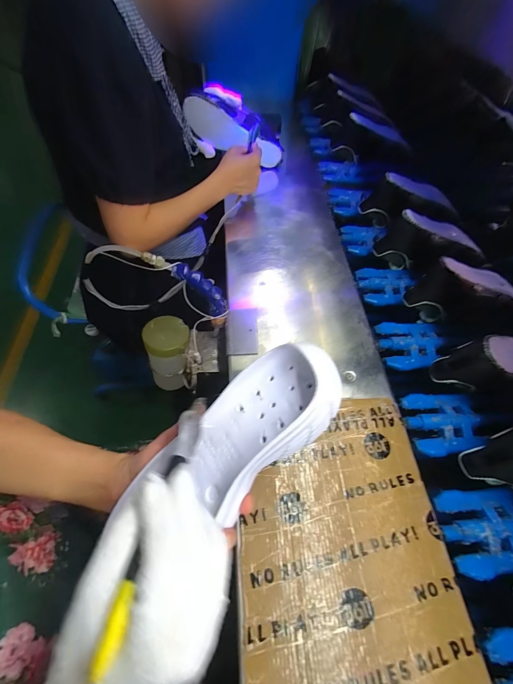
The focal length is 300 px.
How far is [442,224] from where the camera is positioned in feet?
1.997

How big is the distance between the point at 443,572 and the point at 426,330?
0.364 metres

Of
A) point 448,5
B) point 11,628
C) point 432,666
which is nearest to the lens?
point 11,628

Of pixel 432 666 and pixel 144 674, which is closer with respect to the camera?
pixel 144 674

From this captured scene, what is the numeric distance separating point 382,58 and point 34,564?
4.466 feet

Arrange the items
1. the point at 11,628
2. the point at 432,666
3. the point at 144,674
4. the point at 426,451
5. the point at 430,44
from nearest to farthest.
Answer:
the point at 144,674 < the point at 11,628 < the point at 432,666 < the point at 426,451 < the point at 430,44

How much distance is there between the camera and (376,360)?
1.548ft

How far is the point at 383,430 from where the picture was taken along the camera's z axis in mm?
407

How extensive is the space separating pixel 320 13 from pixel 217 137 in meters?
0.494

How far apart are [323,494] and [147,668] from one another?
0.842 ft

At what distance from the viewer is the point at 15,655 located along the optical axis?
0.835ft

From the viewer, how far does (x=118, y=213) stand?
49.6 cm

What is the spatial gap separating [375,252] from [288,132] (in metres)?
0.670

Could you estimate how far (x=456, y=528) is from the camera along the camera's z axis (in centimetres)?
37.8

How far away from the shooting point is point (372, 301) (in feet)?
1.908

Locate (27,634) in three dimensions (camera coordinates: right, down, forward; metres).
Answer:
(-0.201, 0.256, 0.265)

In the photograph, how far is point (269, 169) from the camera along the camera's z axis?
74.5 cm

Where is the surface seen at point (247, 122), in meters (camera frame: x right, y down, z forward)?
(-0.021, -0.487, 0.670)

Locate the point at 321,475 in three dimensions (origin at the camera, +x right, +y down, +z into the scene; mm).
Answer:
(80, 166, 375)

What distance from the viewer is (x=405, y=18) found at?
0.803 meters

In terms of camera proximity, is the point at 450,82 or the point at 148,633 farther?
the point at 450,82

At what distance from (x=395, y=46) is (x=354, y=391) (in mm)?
1050

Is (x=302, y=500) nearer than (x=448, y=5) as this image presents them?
Yes
